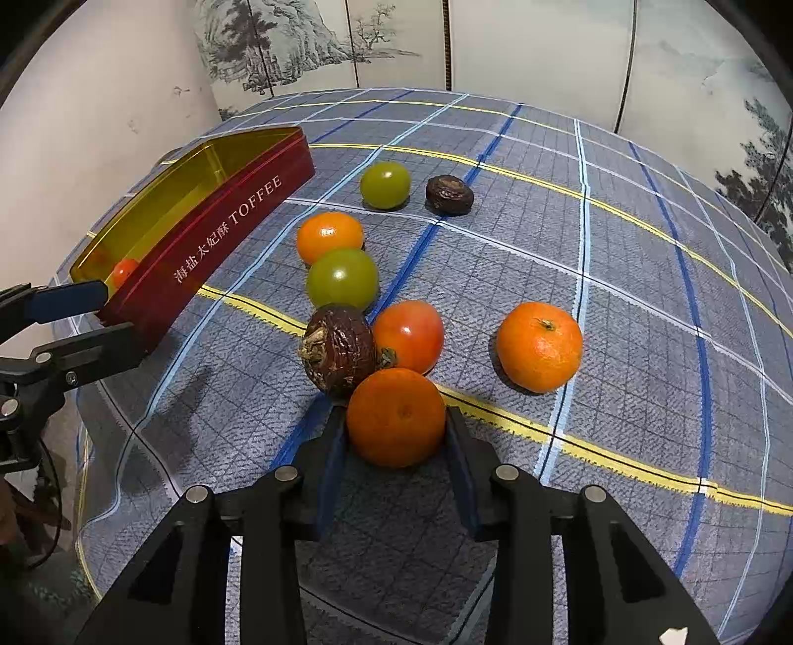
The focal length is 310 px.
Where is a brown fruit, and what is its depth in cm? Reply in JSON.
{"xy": [339, 347], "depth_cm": 11.6}
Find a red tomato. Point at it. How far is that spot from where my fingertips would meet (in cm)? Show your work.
Where the fingertips would meet: pixel (396, 420), depth ≈ 12.9 cm
Red tomato: pixel (411, 334), depth ≈ 12.3 cm
Ahead = object depth - fingertip depth = 12.3 - 12.9 = -0.6 cm
Right of the fingertips ≈ 0.6 cm
Down from the fingertips ≈ -3.7 cm
Straight-line distance = √(ahead² + right² + down²) = √((-0.6)² + 0.6² + (-3.7)²) = 3.8 cm
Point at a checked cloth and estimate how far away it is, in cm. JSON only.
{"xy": [619, 278], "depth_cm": 16.3}
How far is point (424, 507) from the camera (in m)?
0.11
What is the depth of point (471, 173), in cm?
23.7
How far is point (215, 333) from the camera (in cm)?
16.4
